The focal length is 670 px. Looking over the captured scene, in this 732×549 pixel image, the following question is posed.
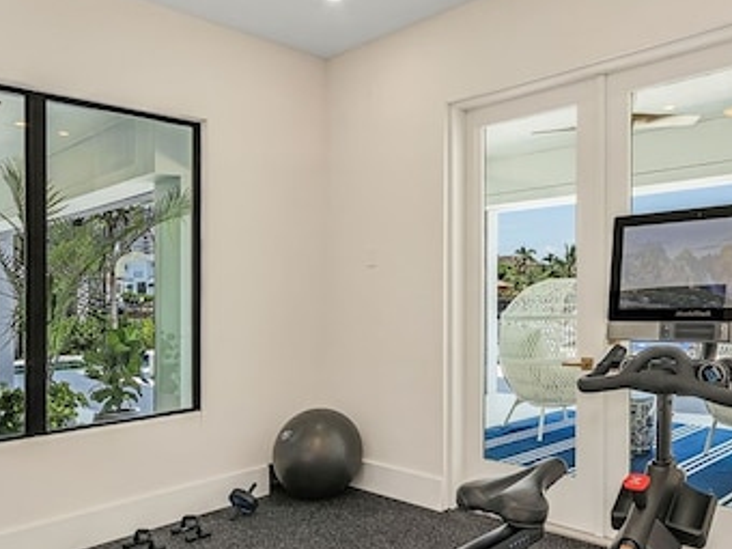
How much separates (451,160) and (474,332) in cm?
102

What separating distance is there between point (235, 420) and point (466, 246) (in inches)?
69.0

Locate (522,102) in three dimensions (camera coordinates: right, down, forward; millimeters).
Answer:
(863, -948, 3622)

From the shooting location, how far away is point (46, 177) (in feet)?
11.6

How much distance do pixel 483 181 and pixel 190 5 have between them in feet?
6.31

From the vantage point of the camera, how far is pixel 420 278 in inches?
157

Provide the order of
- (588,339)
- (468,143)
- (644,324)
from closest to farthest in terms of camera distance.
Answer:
(644,324)
(588,339)
(468,143)

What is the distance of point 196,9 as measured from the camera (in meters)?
3.87

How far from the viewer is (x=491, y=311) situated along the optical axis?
3.82 m

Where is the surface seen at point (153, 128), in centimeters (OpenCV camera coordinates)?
(-121, -84, 393)

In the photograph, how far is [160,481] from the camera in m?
3.80

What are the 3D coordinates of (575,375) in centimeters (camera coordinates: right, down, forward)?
(108, 52, 336)

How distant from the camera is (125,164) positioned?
3.84 metres

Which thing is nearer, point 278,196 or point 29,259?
point 29,259

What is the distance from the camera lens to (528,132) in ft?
11.9

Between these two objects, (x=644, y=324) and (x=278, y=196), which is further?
(x=278, y=196)

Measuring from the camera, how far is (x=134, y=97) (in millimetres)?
3754

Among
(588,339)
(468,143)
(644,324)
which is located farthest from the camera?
(468,143)

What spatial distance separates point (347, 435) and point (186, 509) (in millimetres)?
984

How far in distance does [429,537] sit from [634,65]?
254 cm

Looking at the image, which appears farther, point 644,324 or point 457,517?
point 457,517

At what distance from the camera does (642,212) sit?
3.10 metres

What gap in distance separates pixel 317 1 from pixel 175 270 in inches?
68.4
